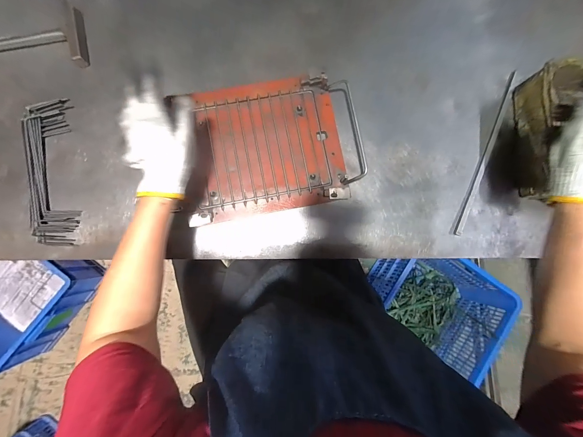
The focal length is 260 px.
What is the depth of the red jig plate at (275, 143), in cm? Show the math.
Endpoints: (186, 195), (345, 165)
Actual span ≈ 29.3 cm
Apparent span = √((345 − 186)² + (195 − 165)²) = 162 px
Distance = focal length × actual span ÷ apparent span = 260 × 29.3 ÷ 162 = 47.0 cm
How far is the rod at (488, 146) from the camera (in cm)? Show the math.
Endpoints: (515, 71), (455, 236)
Actual span ≈ 33.8 cm
Apparent span = √((515 − 455)² + (236 − 71)²) = 176 px
Distance = focal length × actual span ÷ apparent span = 260 × 33.8 ÷ 176 = 49.9 cm
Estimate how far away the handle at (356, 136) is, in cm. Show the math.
Endpoints: (341, 79), (356, 181)
Actual span ≈ 19.1 cm
Apparent span = √((356 − 341)² + (181 − 79)²) = 103 px
Distance = focal length × actual span ÷ apparent span = 260 × 19.1 ÷ 103 = 48.2 cm
